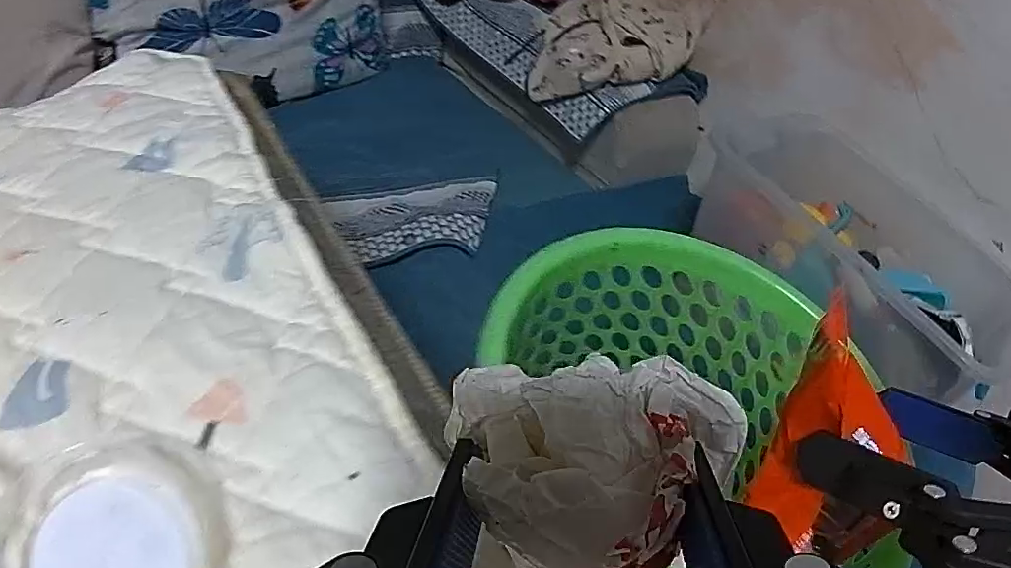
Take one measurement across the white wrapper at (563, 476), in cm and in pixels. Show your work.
Real span ≈ 4.1 cm
Endpoints: (513, 559), (627, 371)
Span in pixels = sqrt((627 - 513)^2 + (559 - 371)^2) = 220 px
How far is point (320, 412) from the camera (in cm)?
24.0
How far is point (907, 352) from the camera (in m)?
0.574
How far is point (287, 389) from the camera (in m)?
0.243
